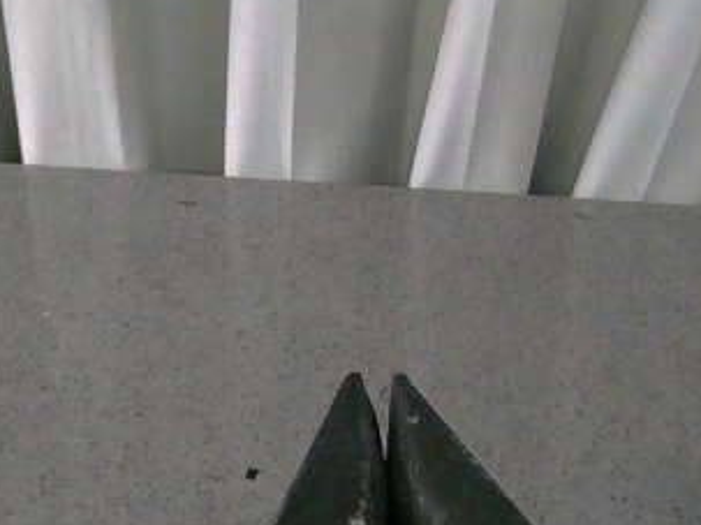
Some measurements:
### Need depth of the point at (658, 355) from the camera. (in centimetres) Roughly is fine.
54

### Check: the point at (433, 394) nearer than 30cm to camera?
No

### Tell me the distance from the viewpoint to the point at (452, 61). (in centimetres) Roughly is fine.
61

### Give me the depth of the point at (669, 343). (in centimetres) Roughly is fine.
55

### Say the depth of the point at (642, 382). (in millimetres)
520

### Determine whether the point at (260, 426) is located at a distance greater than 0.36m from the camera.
Yes

